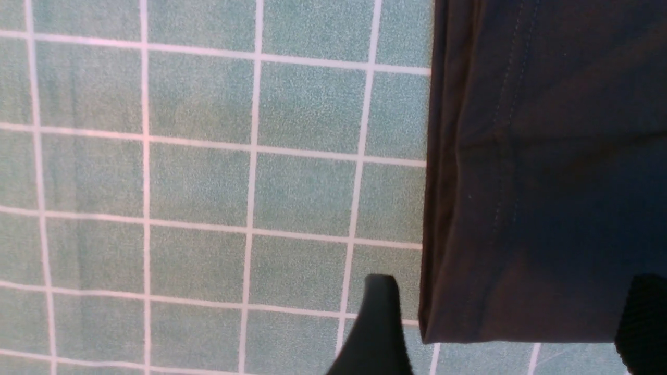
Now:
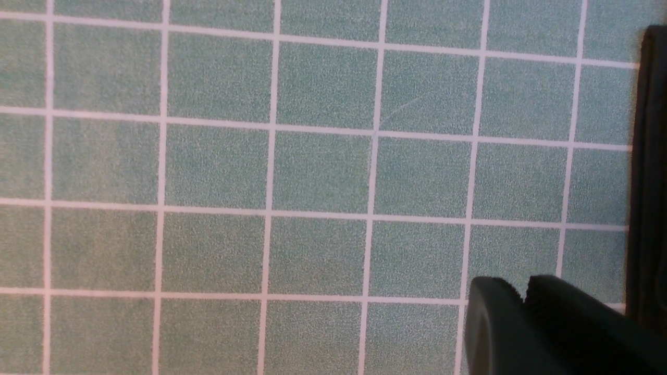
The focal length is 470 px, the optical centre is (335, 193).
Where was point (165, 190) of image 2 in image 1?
[262, 36]
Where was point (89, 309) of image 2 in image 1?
[186, 158]
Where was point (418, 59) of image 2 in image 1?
out of view
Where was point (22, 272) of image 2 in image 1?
[121, 117]
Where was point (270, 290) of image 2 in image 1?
[366, 152]
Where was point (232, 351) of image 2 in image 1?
[324, 211]
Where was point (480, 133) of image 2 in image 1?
out of view
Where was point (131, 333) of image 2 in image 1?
[227, 185]
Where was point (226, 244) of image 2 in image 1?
[324, 99]
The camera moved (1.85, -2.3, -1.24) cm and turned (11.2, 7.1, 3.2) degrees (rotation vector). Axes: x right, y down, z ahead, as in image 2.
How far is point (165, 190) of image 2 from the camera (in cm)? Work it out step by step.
Same point in image 1: (262, 36)
Lens distortion: small
Without the rotation = (262, 36) rotated by (-11.2, -7.1, -3.2) degrees = (199, 136)
Shift in y = 136 - 190 = -54 px
Pixels from centre = 136 - 193 = -57 px
Depth = (focal length * move down - pixels from centre * move ahead) / shift = (470 * (-2.3) - (-57) * (-1.24)) / (-54) = (-1081 - 70.68) / (-54) = -1151.68 / (-54) = 21.3 cm
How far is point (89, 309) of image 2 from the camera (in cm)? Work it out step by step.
Same point in image 1: (186, 158)
Lens distortion: small
Without the rotation = (186, 158) rotated by (-11.2, -7.1, -3.2) degrees = (118, 261)
Shift in y = 261 - 309 = -48 px
Pixels from centre = 261 - 193 = 68 px
Depth = (focal length * move down - pixels from centre * move ahead) / shift = (470 * (-2.3) - 68 * (-1.24)) / (-48) = (-1081 - (-84.32)) / (-48) = -996.68 / (-48) = 20.8 cm
